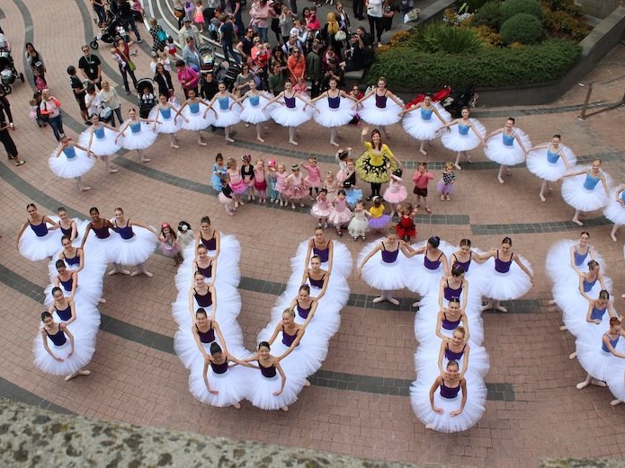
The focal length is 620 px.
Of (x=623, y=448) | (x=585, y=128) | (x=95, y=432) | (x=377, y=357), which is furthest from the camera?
(x=585, y=128)

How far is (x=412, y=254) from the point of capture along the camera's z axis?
12.5 m

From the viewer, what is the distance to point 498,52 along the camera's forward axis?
19584 mm

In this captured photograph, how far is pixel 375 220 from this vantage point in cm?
1445

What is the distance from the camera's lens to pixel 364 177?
14.9 meters

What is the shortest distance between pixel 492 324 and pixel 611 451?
330cm

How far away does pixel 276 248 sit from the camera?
1465cm

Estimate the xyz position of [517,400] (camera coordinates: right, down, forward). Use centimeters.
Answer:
(376, 305, 1114)

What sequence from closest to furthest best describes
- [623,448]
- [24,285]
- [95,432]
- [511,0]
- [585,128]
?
[95,432] → [623,448] → [24,285] → [585,128] → [511,0]

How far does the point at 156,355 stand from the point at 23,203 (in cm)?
689

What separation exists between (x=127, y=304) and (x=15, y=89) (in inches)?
483

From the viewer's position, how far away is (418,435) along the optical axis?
10.7 meters

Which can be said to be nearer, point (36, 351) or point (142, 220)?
point (36, 351)

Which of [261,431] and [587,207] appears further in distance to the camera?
[587,207]

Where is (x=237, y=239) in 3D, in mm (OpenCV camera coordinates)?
(-1762, 128, 14975)

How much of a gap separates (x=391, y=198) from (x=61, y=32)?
1741 centimetres

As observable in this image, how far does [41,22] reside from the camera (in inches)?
1044

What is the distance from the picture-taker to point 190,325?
1189 cm

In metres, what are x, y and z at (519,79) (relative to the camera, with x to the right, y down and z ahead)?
(6.51, -4.87, 19.12)

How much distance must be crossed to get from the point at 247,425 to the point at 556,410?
218 inches

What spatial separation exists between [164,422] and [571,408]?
7287 millimetres

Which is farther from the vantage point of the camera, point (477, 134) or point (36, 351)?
point (477, 134)

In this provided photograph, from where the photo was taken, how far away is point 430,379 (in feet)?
34.5
